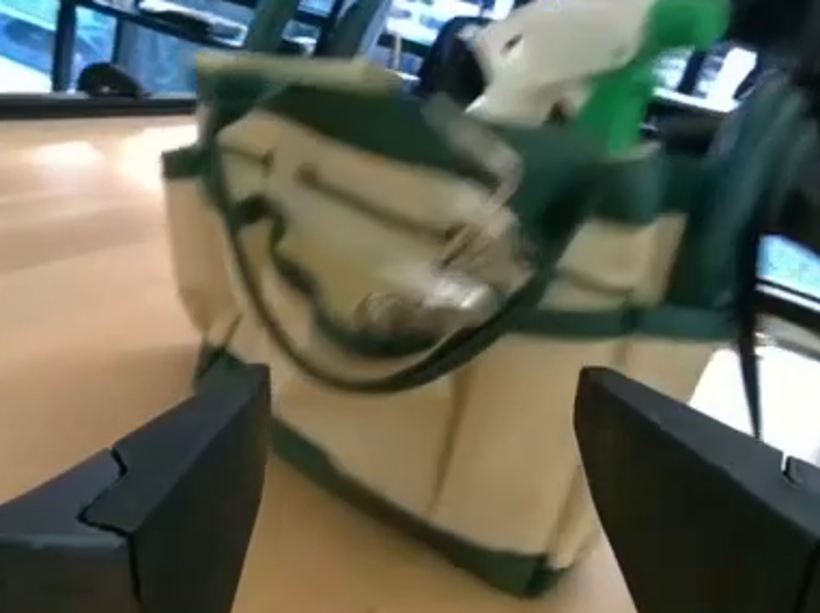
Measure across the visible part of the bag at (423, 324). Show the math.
Actual size ≈ 19.6 cm
Edge pixels: (179, 286), (702, 369)
Apparent size = sqrt((702 - 179)^2 + (369 - 286)^2) = 530 px
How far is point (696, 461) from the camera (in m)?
0.074
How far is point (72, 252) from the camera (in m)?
0.393
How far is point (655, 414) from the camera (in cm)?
8.5
